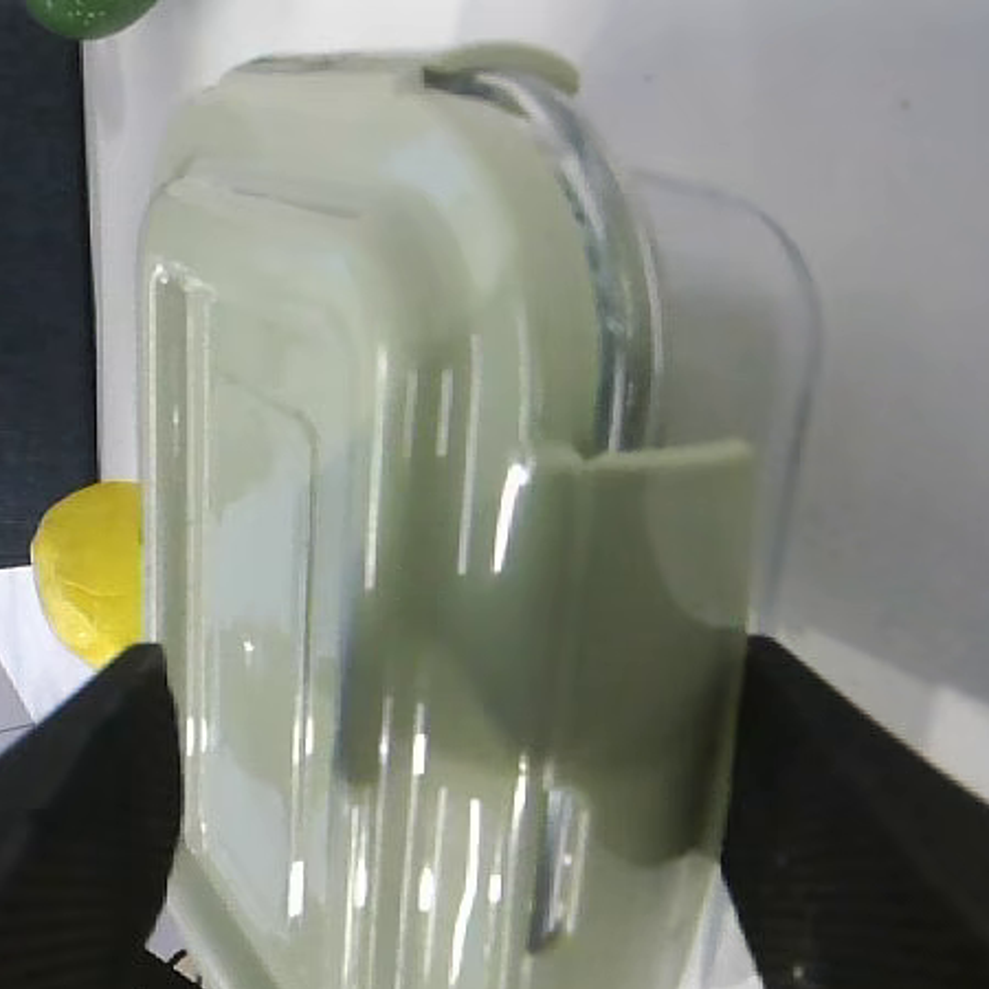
The lateral correction needed for the side clip is to the right.
